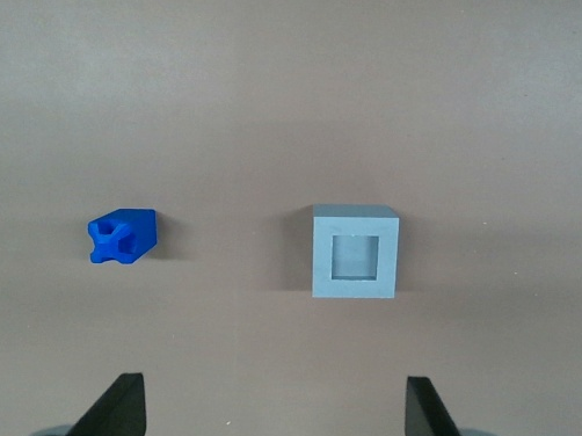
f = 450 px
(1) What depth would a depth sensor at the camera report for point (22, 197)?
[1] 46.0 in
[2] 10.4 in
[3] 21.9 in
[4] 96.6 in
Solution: [3] 21.9 in
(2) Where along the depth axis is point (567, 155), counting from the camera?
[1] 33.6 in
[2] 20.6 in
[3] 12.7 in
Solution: [2] 20.6 in
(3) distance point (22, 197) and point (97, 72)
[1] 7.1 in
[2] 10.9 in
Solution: [1] 7.1 in
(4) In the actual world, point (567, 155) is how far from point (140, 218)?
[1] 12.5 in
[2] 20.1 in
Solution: [2] 20.1 in
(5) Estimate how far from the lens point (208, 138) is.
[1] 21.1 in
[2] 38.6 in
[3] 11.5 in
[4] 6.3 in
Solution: [1] 21.1 in
